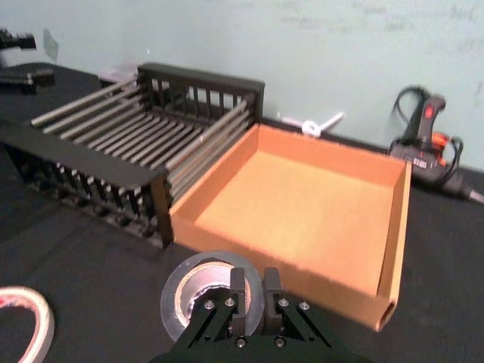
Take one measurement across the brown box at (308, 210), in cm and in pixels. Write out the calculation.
Physical size ≈ 20.7 cm
Edges: (211, 168), (402, 251)
Size in the image = √((402 - 211)² + (251 - 168)²) = 208 px
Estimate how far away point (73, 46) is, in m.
0.699
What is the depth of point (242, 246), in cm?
25.6
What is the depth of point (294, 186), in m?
0.378
